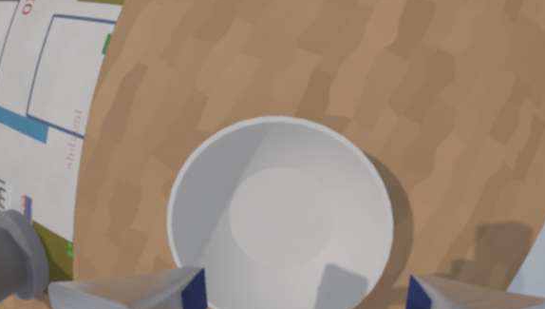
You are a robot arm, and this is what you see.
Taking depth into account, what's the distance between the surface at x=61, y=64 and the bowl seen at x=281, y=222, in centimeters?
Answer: 22.5 centimeters
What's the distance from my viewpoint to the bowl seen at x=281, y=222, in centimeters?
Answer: 19.9 centimeters
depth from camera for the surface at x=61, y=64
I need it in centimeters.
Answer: 21.3 centimeters
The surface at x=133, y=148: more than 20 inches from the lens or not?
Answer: nope
